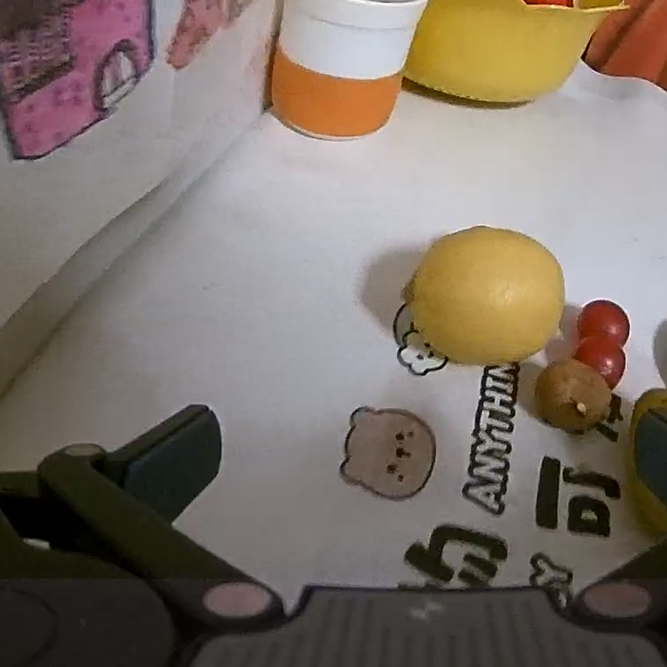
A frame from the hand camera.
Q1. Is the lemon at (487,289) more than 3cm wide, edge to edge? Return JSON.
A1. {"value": true}

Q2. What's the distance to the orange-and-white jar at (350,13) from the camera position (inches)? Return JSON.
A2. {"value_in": 12.9}

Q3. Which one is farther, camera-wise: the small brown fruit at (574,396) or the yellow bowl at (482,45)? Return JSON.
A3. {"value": "yellow bowl"}

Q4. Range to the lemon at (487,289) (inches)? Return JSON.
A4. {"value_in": 9.3}

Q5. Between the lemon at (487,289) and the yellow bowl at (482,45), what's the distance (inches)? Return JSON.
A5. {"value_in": 9.1}

